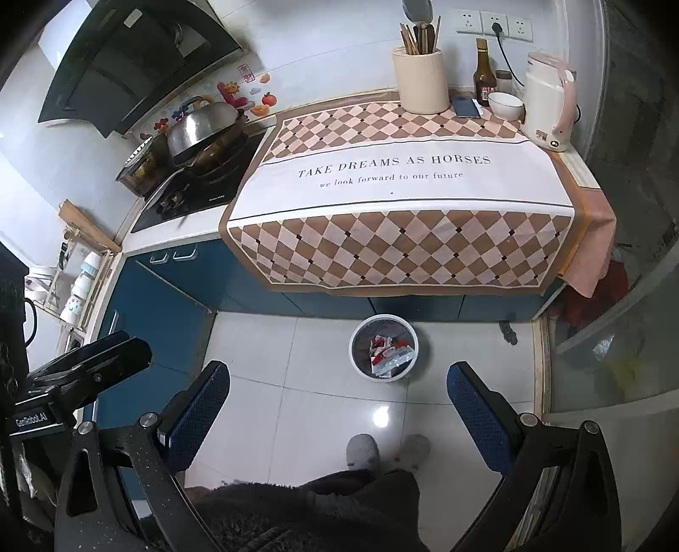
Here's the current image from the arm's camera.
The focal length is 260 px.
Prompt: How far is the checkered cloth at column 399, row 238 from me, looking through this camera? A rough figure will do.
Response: It's roughly 57 cm from the lens.

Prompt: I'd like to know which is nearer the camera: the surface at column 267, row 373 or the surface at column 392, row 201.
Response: The surface at column 392, row 201 is in front.

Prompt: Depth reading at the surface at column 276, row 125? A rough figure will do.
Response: About 87 cm.

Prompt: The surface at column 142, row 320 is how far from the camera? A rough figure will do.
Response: Somewhere near 103 cm.

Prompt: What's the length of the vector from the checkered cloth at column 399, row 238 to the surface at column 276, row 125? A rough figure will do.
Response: It comes to 72 cm.

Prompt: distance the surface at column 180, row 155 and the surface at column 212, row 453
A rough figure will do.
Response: 148 cm or so.

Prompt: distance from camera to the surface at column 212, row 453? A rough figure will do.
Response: Close to 117 cm.

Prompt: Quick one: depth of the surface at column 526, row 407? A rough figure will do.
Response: 85 cm or so.

